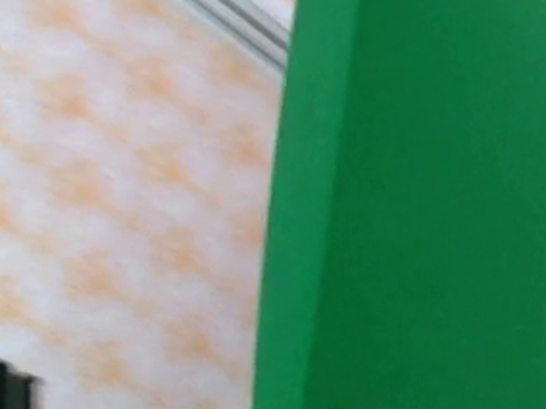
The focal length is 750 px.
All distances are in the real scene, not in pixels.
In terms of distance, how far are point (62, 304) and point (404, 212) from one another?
0.677m

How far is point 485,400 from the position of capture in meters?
0.132

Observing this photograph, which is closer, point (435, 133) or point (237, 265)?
point (435, 133)

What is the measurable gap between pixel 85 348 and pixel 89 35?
13.02 inches

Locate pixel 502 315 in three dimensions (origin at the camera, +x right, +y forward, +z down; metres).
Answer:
(0.042, 0.137, 0.021)

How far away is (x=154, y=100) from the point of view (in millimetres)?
835

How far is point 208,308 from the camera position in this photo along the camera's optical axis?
81.7 cm

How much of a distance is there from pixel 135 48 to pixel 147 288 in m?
0.260

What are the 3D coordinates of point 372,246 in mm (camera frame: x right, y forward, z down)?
(18, 140, 8)

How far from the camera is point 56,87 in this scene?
801 mm

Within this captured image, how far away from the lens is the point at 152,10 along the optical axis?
2.788ft

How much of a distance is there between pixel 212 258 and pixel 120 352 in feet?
0.469

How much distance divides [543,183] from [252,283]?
0.704 meters

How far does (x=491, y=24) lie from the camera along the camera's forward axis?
0.151 metres

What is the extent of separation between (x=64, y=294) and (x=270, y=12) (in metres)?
0.384

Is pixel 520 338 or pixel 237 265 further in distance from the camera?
pixel 237 265

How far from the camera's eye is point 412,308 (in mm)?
137

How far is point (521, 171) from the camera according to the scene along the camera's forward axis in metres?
0.144

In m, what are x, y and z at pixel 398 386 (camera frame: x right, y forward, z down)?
(0.023, 0.133, 0.033)

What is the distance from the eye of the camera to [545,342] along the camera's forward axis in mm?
135
